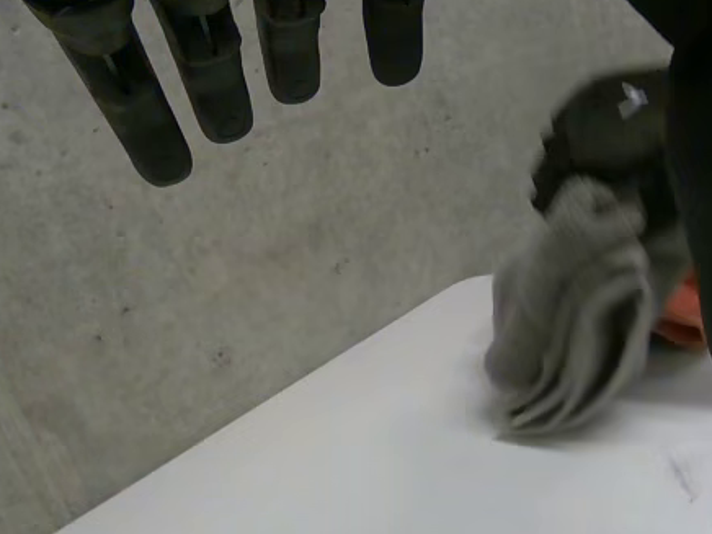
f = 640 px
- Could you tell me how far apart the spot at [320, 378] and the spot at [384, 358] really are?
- 8.3 centimeters
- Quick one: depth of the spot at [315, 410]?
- 69.9 centimeters
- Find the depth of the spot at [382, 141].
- 93.1 centimeters
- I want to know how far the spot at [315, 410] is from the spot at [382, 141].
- 41.6 centimeters
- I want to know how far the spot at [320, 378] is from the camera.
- 79.5 centimeters
